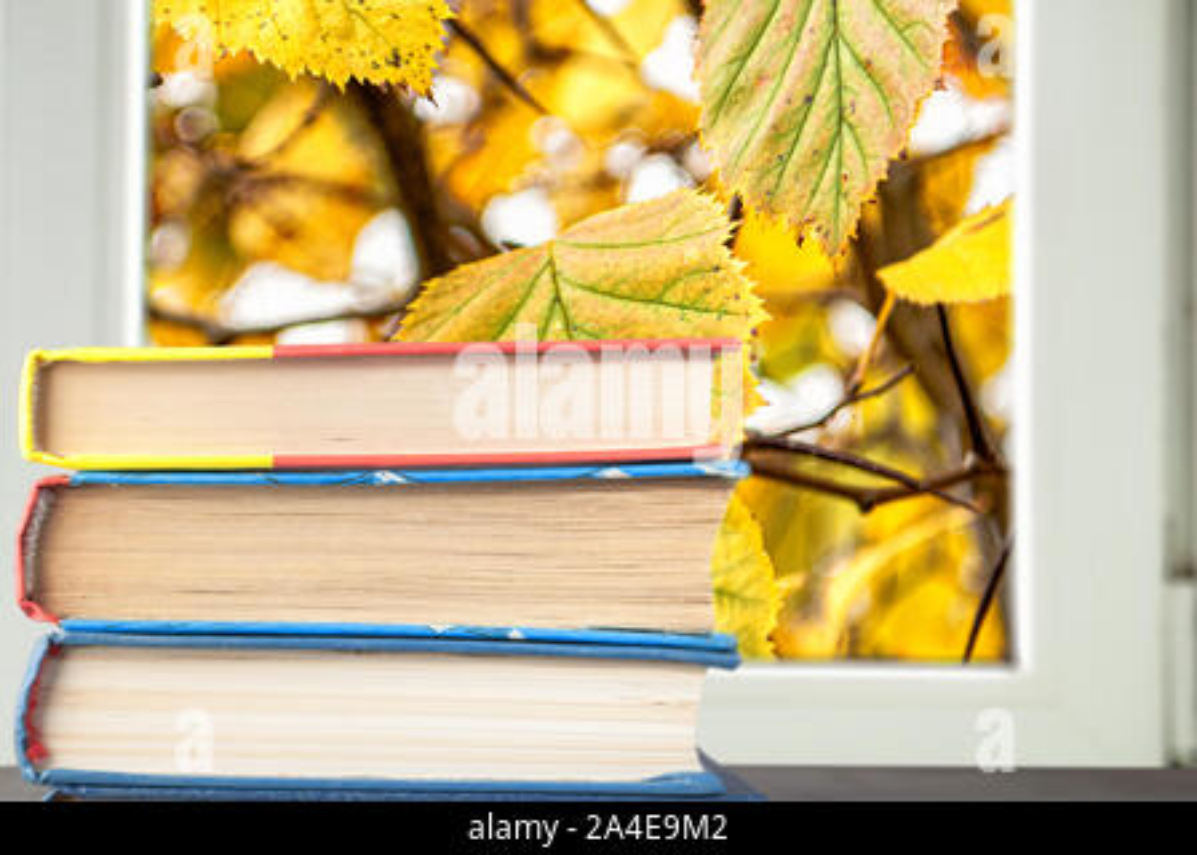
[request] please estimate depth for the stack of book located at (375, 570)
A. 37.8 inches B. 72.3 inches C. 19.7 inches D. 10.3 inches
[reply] D. 10.3 inches
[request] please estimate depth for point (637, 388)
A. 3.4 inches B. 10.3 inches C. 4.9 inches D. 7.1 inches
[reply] B. 10.3 inches
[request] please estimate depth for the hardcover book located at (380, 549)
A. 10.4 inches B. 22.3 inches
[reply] A. 10.4 inches
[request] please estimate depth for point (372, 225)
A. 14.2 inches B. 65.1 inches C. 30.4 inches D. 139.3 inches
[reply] A. 14.2 inches
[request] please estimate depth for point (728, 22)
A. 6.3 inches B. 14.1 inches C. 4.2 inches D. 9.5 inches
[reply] B. 14.1 inches
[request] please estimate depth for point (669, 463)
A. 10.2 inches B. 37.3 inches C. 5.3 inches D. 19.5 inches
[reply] A. 10.2 inches
